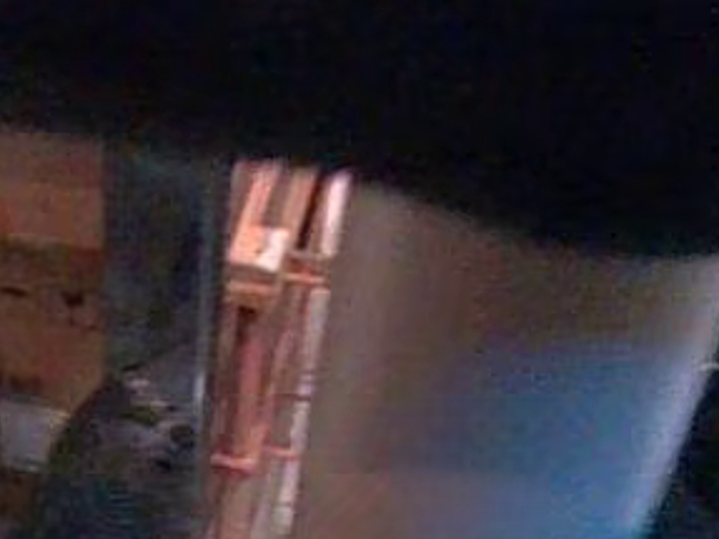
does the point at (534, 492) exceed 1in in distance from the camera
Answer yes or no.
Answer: yes
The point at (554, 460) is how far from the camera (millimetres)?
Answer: 58mm
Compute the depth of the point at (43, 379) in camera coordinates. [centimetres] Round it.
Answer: 87cm
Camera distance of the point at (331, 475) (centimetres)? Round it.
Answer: 6cm
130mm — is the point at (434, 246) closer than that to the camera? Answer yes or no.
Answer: yes
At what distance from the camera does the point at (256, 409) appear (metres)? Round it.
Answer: 0.77m
